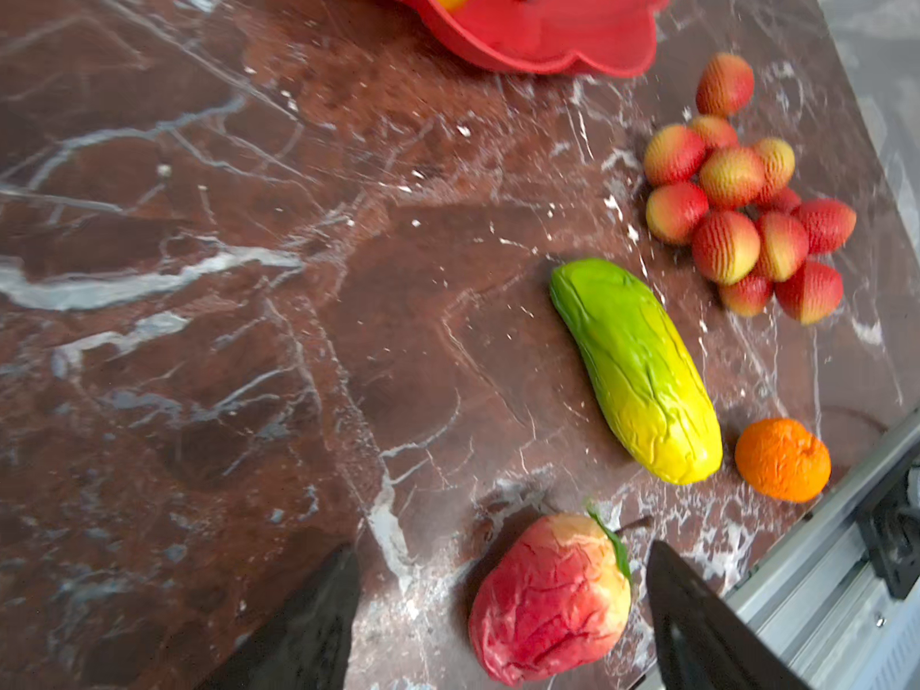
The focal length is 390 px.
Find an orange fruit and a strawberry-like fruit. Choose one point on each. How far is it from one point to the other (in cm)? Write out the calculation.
Orange fruit: at (782, 458), depth: about 23.2 cm
Strawberry-like fruit: at (809, 295), depth: about 24.5 cm
Gap across the image: about 9.6 cm
Depth gap = 24.5 - 23.2 = 1.3 cm
Straight-line distance = sqrt(gap across the image^2 + depth gap^2) = sqrt(9.6^2 + 1.3^2) = 9.7 cm
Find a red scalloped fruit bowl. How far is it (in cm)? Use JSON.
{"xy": [544, 37], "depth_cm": 26.0}
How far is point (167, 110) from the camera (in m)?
0.155
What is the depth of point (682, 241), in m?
0.259
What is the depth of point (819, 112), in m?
0.463
